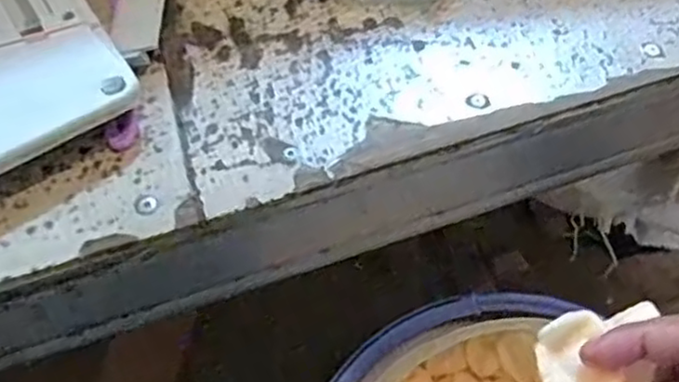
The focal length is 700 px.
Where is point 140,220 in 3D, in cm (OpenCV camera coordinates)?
(-9.4, 1.4, 34.5)

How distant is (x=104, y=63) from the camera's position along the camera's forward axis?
363 mm

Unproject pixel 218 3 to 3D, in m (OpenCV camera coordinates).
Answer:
(-0.071, -0.112, 0.418)

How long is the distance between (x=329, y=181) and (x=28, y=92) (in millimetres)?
153

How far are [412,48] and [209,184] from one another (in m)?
0.134

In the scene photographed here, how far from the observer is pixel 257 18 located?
0.410 meters

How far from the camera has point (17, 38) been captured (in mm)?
379

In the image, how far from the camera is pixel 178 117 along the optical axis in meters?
0.377

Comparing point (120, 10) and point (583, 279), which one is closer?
point (120, 10)

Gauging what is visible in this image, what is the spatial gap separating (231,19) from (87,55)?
8.4 cm

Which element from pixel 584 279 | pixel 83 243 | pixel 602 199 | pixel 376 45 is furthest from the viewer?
pixel 584 279

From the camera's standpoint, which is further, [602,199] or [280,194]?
[602,199]

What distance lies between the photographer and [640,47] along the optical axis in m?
0.370

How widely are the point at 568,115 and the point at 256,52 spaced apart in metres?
0.176

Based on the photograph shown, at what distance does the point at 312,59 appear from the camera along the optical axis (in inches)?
15.34

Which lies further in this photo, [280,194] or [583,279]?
[583,279]

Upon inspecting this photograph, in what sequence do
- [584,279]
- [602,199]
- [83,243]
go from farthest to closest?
[584,279]
[602,199]
[83,243]

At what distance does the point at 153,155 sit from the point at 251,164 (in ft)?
0.167

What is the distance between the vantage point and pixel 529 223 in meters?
0.735

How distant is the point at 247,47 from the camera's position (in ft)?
1.304

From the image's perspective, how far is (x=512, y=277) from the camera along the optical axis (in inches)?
29.22

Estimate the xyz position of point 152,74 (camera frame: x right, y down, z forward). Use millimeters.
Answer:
(-102, -64, 393)

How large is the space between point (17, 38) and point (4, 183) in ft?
0.252
